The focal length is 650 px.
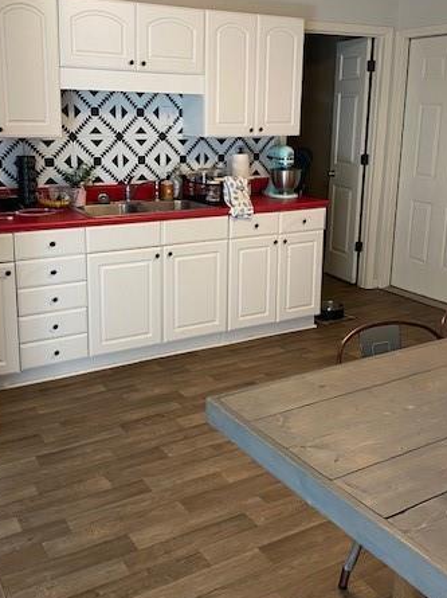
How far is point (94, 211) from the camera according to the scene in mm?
3983

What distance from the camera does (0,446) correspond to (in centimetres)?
294

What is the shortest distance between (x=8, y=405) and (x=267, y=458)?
89.1 inches

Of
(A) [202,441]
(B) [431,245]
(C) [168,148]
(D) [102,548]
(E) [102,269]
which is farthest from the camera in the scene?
(B) [431,245]

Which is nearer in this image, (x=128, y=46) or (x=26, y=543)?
(x=26, y=543)

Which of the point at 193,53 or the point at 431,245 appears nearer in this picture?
the point at 193,53

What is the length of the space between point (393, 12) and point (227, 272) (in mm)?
2635

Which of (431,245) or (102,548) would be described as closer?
(102,548)

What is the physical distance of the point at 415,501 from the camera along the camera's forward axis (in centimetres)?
122

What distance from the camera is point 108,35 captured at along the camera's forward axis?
3.57 m

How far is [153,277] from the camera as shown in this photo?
12.5 ft

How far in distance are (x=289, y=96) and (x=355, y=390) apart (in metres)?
3.06

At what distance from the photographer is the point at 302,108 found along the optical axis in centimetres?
609

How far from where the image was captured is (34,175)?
3843 mm

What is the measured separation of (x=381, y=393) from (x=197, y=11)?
9.68 feet

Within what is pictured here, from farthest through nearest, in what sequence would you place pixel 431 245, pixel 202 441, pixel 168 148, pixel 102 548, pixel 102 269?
pixel 431 245 > pixel 168 148 > pixel 102 269 > pixel 202 441 > pixel 102 548

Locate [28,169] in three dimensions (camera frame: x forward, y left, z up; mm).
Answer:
(3781, 1152, 763)

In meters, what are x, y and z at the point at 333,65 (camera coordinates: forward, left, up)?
(5.67, -0.98, 2.08)

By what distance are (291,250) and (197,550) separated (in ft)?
7.88

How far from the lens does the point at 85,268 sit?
3.58 metres

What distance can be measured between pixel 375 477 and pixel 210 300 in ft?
9.19

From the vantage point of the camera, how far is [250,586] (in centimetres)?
214

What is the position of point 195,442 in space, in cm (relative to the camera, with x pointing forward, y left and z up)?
(301, 13, -66)
